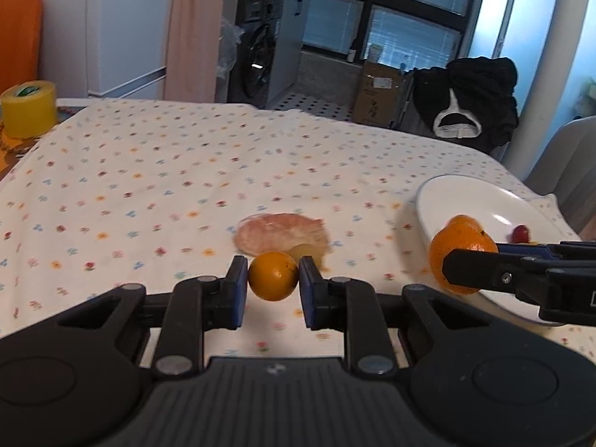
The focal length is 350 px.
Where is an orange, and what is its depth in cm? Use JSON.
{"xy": [272, 273], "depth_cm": 13.8}
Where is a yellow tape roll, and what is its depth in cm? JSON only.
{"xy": [28, 104], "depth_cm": 32.7}
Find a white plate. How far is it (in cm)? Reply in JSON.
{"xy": [446, 196], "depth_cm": 32.5}
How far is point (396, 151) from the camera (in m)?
0.462
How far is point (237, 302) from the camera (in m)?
0.105
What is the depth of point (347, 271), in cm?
25.8
